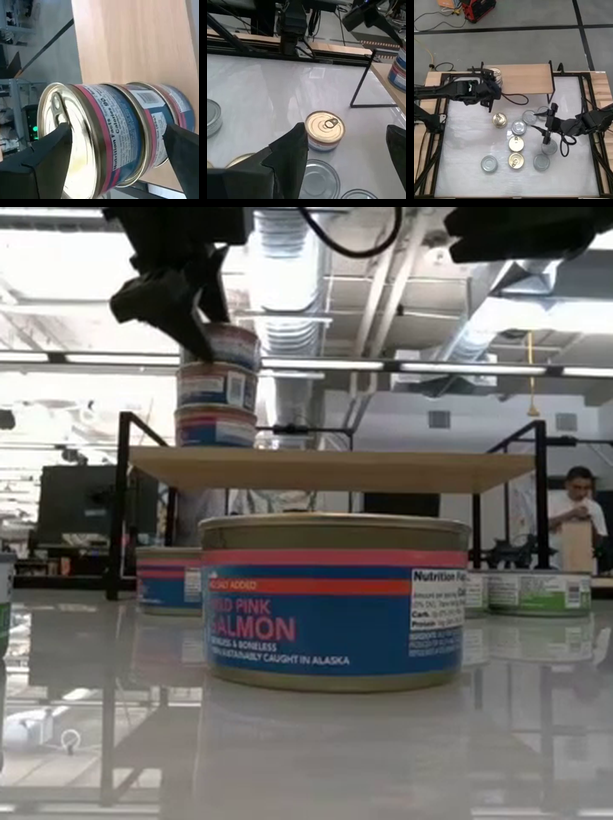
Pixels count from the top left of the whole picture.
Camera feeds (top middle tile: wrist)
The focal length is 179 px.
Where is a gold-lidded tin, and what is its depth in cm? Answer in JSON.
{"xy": [324, 130], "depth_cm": 37.2}
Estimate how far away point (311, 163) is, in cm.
31.9
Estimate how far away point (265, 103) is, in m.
0.44
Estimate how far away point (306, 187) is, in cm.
28.5
